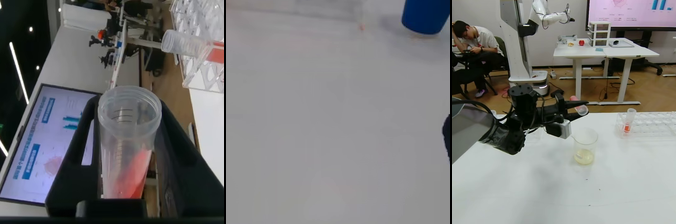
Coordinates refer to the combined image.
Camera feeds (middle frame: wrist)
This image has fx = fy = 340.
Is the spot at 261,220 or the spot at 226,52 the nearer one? The nearer one is the spot at 261,220.
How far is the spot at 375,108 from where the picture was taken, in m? Looks like 0.38m.
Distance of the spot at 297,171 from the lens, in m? Approximately 0.29m.
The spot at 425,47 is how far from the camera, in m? 0.51m from the camera.
